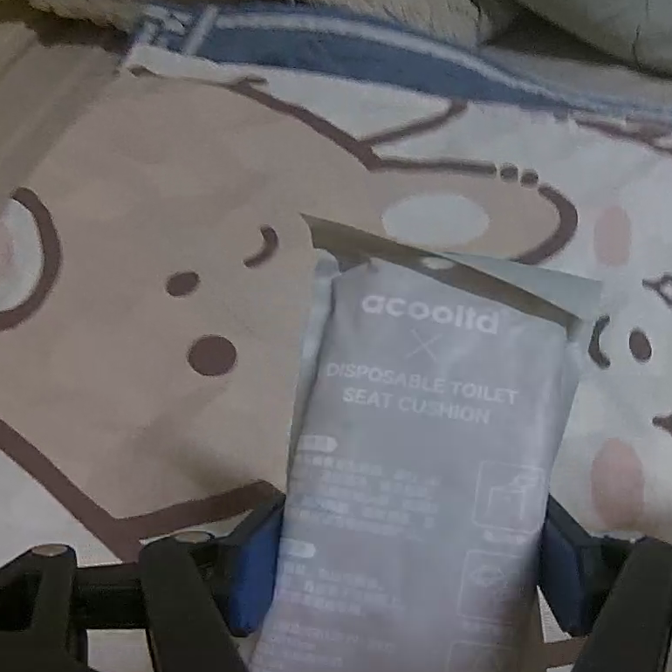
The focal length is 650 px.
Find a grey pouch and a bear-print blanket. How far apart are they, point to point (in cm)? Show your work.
Grey pouch: pixel (437, 387), depth ≈ 13.6 cm
Bear-print blanket: pixel (93, 387), depth ≈ 28.6 cm
Offset across the image ≈ 15.7 cm
Depth offset = 28.6 - 13.6 = 15.0 cm
Total distance = √(offset across the image² + depth offset²) = √(15.7² + 15.0²) = 21.7 cm
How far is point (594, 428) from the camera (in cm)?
32.1
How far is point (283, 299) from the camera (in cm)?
35.0
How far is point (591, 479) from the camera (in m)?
0.304
